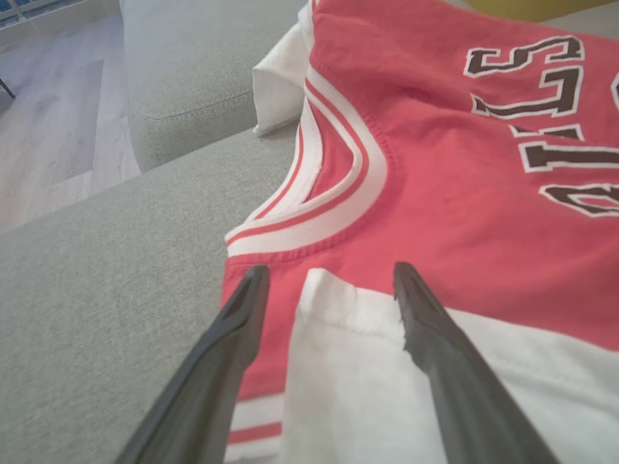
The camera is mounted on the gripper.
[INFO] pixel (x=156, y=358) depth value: 5.1 inches
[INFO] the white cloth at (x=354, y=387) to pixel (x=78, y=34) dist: 112.9 inches
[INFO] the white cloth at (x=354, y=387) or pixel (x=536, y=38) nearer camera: The white cloth at (x=354, y=387)
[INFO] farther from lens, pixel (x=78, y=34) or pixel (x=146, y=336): Pixel (x=78, y=34)
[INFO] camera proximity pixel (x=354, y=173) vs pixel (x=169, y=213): Pixel (x=354, y=173)
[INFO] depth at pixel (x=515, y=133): 5.2 inches
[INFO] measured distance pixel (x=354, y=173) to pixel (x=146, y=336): 4.5 inches
